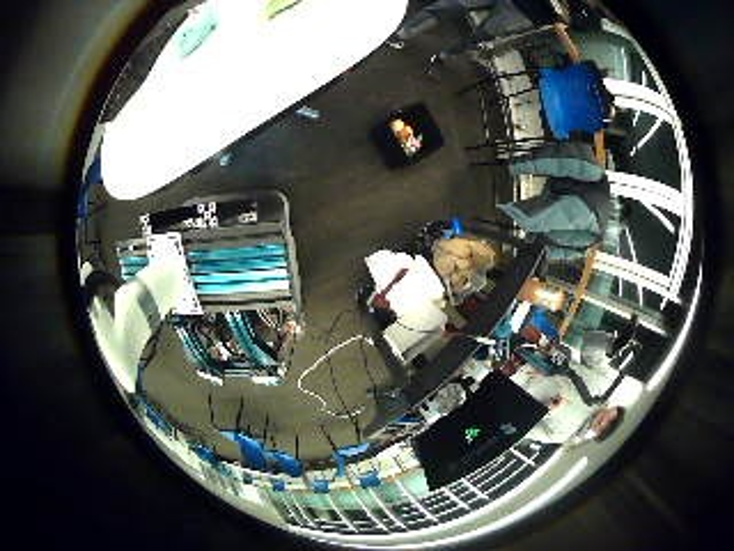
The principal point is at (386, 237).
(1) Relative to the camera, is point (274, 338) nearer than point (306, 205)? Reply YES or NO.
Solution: YES
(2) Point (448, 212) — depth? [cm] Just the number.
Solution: 138.3
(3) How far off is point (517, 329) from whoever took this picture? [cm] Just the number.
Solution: 62.8
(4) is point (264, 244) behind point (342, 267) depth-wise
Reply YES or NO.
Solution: NO
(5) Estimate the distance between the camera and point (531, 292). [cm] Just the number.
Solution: 49.6
